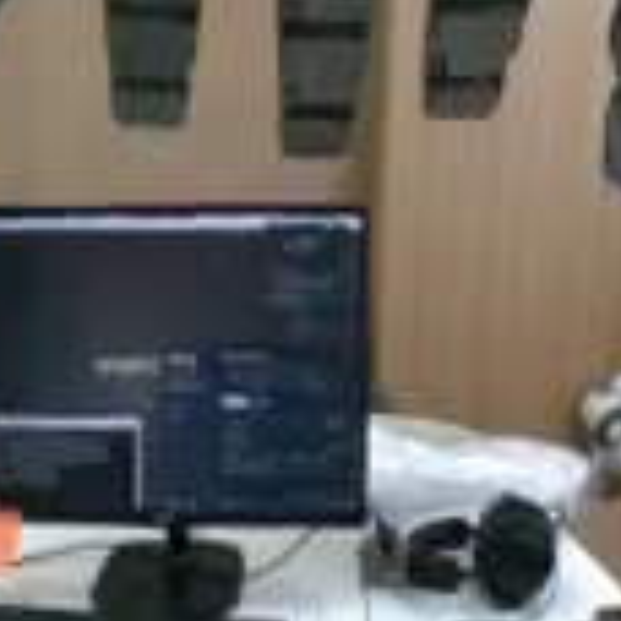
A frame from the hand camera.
Prompt: what is distance of pixel (492, 378) to the camera
In cm, please. Round it. Leave out the unit.
Response: 270

Prompt: what is distance of pixel (160, 460) to the camera
In cm, please. Round it. Leave out the unit.
Response: 100

Prompt: what is distance of pixel (384, 547) to the camera
In cm, please. Round it. Leave out the unit.
Response: 112

Prompt: what is distance of pixel (552, 19) to the camera
In cm, please. Round it. Leave out the unit.
Response: 264

Prompt: what is distance of pixel (95, 438) to the camera
In cm, please. Round it. Leave out the unit.
Response: 100

Prompt: what is distance of pixel (618, 569) to the camera
In cm, please. Round it. Leave out the unit.
Response: 222

Prompt: From this vantage point, how far off is pixel (438, 531), in cm? Round it. Leave out the unit.
Response: 111

Prompt: Any idea how far pixel (160, 460) is from pixel (552, 19), in cm? Round it. Leave out the unit.
Response: 214

